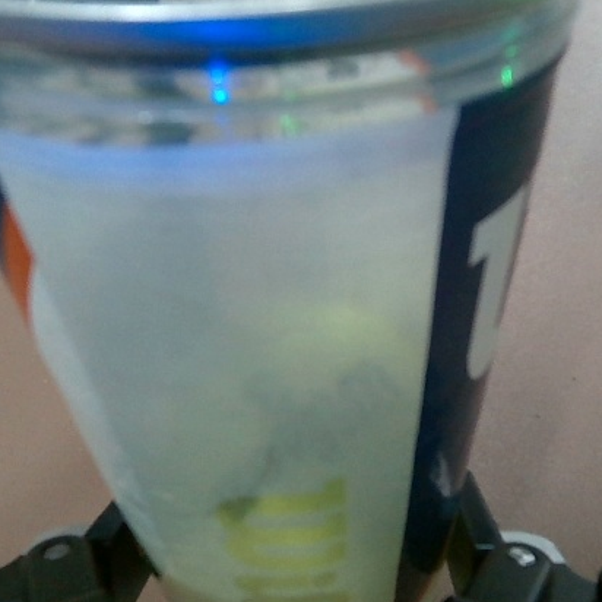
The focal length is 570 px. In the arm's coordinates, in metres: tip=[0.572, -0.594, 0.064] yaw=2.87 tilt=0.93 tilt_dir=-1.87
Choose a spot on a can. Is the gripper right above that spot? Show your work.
Can: at (263, 307)
Going straight down, the gripper lands at: (310, 598)
Error right in the image ~ -0.001 m
Error up in the image ~ -0.035 m (measured parallel to the ground, though from here the point appears above the landing spot)
Image right, in the arm's axes = (cos(yaw), sin(yaw)) = (cos(2.87), sin(2.87)) = (-0.963, 0.268)
Image up, in the arm's axes = (-sin(yaw), cos(yaw)) = (-0.268, -0.963)
Move = error right * image right + error up * image up = -0.001 * (-0.963, 0.268) + (-0.035) * (-0.268, -0.963) = (0.010, 0.033) m
Target = tip + move = (0.572, -0.594) + (0.010, 0.033) = (0.582, -0.561) m
Distance to move = sqrt(0.010**2 + 0.033**2) = 0.034 m
Lined up (within 0.02 m)? 0.034 >= 0.02, so no
